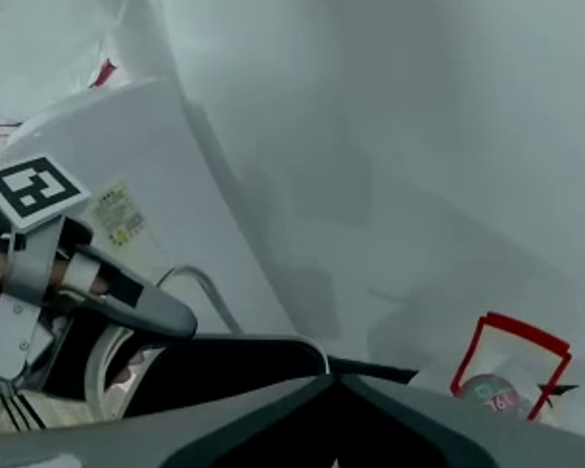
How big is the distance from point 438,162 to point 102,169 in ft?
1.230

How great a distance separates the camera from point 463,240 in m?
0.335

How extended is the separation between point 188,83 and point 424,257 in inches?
16.32

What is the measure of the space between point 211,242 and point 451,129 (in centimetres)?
35.7

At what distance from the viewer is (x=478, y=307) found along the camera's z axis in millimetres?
391

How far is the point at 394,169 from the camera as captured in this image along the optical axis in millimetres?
324

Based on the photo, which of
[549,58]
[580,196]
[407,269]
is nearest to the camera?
[549,58]

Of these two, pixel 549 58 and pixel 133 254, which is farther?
pixel 133 254

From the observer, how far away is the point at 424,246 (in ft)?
1.219

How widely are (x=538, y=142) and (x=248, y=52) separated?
1.100ft

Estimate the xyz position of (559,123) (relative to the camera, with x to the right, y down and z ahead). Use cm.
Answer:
(25.1, -11.1, 19.7)

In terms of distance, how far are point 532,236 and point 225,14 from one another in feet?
1.498

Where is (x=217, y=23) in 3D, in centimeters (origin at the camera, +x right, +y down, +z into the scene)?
(-9.8, -24.8, 30.8)

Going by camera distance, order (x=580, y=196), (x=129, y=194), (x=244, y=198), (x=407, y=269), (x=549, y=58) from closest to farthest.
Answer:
(x=549, y=58) → (x=580, y=196) → (x=129, y=194) → (x=407, y=269) → (x=244, y=198)

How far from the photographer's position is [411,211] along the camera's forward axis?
0.348 metres

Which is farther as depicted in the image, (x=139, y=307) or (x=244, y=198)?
(x=244, y=198)

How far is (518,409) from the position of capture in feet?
0.606

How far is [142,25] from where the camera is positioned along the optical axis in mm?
338

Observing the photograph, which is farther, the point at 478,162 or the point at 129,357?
the point at 478,162

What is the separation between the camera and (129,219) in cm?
33.9

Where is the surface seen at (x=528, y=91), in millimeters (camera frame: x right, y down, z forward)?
(213, -138, 198)

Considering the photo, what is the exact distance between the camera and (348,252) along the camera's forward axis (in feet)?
1.468

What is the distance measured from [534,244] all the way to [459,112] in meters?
0.196
